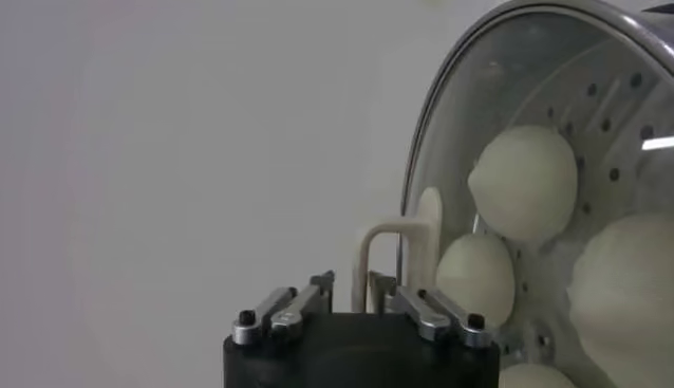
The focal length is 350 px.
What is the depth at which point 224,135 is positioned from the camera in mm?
491

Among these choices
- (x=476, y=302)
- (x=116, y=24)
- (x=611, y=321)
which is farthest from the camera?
(x=116, y=24)

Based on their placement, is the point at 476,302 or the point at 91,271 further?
the point at 91,271

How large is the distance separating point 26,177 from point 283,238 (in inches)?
14.34

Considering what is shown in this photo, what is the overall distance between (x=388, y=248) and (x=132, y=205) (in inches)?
14.52

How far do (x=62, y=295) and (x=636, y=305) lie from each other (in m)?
0.62

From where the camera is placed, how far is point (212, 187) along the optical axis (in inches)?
19.39

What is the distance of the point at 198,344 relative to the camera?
49.2 centimetres

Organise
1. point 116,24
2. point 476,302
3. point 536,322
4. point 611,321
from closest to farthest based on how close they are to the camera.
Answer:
point 611,321
point 536,322
point 476,302
point 116,24

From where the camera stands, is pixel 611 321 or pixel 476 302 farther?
pixel 476 302

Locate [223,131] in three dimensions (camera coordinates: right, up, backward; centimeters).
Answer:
(-16.0, 8.8, -49.1)

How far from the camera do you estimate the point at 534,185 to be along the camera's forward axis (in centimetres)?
20.1

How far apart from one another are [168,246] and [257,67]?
28.2 centimetres

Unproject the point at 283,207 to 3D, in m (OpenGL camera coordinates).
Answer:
(-0.076, -0.020, -0.496)

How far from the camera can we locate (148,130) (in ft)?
1.59

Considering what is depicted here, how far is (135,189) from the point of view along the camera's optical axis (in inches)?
19.18

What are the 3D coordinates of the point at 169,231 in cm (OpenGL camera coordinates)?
(-23.7, -5.2, -49.0)

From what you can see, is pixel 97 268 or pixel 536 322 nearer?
pixel 536 322

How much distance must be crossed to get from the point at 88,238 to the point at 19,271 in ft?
0.33

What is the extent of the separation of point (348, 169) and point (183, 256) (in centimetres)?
26.4

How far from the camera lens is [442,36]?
0.49 metres

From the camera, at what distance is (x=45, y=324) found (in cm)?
48.2

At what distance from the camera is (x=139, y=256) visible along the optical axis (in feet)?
1.60
